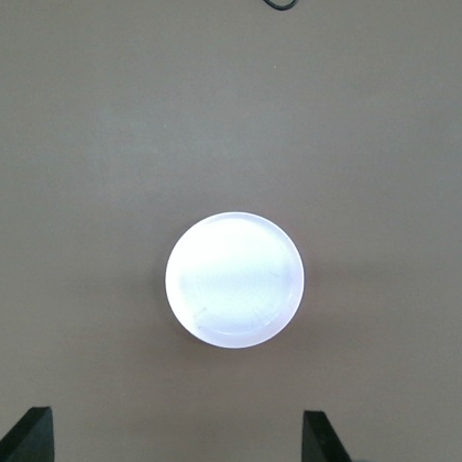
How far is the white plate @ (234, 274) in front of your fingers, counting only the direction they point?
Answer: Looks like 422 mm.
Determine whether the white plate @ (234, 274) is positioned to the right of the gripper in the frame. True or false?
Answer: True
